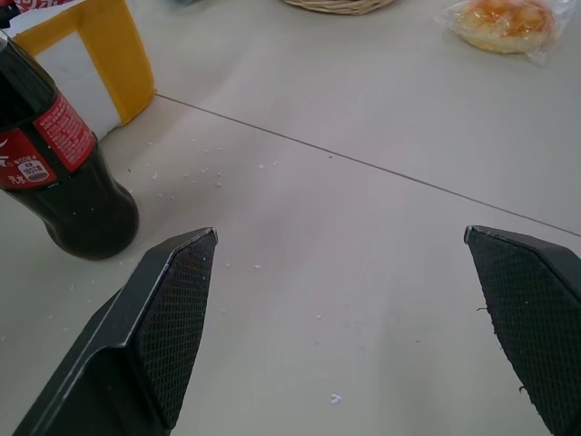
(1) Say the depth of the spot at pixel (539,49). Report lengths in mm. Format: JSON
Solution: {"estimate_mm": 383}
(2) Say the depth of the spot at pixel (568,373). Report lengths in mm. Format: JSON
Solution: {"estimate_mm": 65}
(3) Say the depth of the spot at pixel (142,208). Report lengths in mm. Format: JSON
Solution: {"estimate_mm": 269}
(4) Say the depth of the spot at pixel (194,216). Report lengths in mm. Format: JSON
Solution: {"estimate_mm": 263}
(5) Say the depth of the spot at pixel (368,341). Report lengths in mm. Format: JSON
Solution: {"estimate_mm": 201}
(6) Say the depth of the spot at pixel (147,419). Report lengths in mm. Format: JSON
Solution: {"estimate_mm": 64}
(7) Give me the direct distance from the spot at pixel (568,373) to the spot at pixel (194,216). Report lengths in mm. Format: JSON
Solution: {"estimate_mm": 233}
